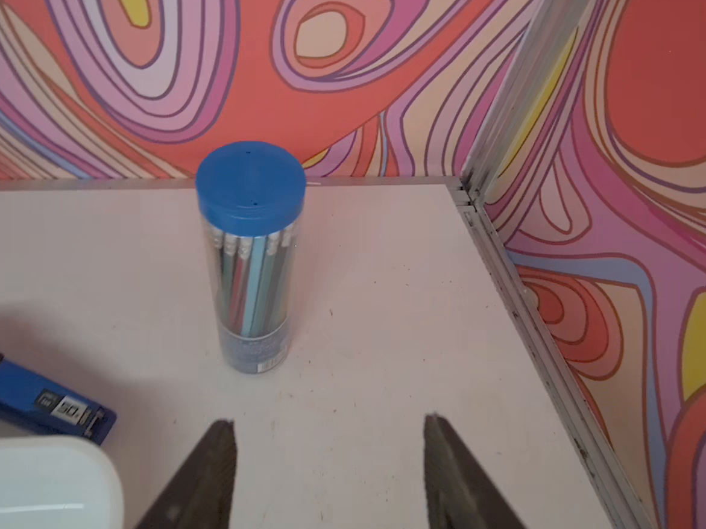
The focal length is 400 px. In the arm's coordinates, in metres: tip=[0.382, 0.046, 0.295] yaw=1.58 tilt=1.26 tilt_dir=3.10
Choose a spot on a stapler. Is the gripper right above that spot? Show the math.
Stapler: pixel (12, 386)
Spot straight below the gripper: below the image
Error right in the image ~ -0.208 m
Error up in the image ~ 0.094 m
Image right, in the arm's axes = (cos(yaw), sin(yaw)) = (cos(1.58), sin(1.58)) = (-0.009, 1.000)
Image up, in the arm's axes = (-sin(yaw), cos(yaw)) = (-1.000, -0.009)
Move = error right * image right + error up * image up = -0.208 * (-0.009, 1.000) + 0.094 * (-1.000, -0.009) = (-0.092, -0.209) m
New position = tip + move = (0.382, 0.046) + (-0.092, -0.209) = (0.290, -0.163) m
Length of the move = sqrt((-0.092)**2 + (-0.209)**2) = 0.228 m
Lined up (within 0.02 m)? 0.228 >= 0.02, so no
